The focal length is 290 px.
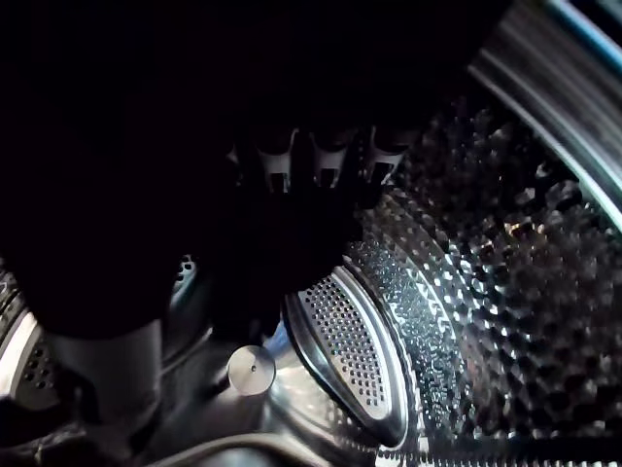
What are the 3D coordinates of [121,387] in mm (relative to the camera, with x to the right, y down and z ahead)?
(-46, 36, 74)

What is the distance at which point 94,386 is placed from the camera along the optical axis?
7.1cm

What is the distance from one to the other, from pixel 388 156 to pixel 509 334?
0.217 meters

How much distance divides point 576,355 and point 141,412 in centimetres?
25.6

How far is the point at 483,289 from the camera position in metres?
0.271

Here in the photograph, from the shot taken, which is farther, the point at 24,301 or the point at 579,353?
the point at 579,353

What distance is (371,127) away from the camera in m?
0.096

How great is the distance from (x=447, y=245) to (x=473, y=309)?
66 mm

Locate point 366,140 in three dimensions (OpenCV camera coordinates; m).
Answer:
(0.024, -0.040, 0.113)

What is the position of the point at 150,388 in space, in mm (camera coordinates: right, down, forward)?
(-42, 40, 80)

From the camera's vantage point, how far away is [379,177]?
13.1 centimetres

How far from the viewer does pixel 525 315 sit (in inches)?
9.11

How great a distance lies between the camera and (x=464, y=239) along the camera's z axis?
0.930 feet

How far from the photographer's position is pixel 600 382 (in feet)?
0.485

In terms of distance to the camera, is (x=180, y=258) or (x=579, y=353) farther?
(x=579, y=353)

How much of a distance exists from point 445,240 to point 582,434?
18.0cm

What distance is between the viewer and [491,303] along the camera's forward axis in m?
0.265

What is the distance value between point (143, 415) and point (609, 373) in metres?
0.206

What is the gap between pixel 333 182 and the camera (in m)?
0.125
